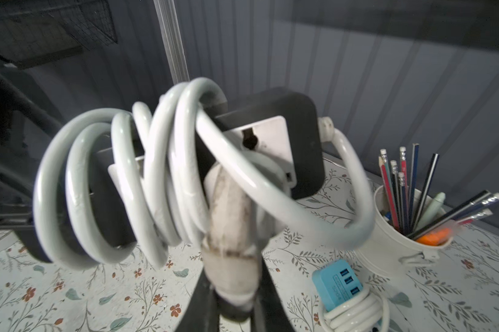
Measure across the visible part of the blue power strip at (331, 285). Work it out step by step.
Physical size ≈ 5.6 cm
Opposite edges: (318, 293), (354, 273)
Apparent size = √((354 − 318)² + (293 − 273)²) = 41 px
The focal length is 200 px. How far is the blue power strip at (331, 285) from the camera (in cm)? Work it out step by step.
Depth = focal length × physical size / apparent size = 200 × 5.6 / 41 = 27.3 cm
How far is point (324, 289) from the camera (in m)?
0.275
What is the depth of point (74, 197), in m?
0.078
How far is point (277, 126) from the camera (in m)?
0.082
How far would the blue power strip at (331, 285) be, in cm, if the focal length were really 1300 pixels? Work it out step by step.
Depth = focal length × physical size / apparent size = 1300 × 5.6 / 41 = 177.6 cm
